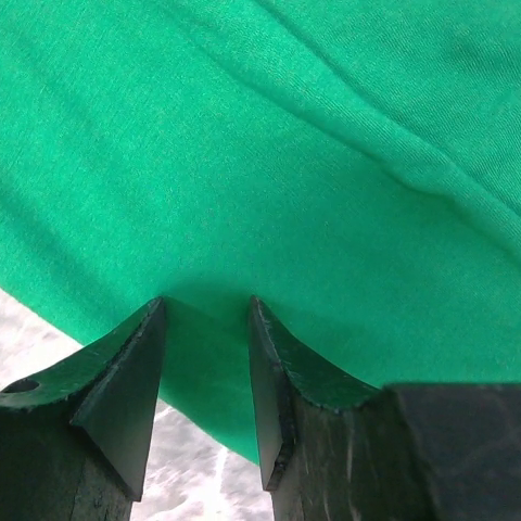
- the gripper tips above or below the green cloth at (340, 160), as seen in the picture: Below.
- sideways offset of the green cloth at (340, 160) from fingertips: 4.5 centimeters right.
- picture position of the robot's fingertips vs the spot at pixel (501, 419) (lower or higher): Higher.
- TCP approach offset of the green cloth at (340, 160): 3.4 centimeters.
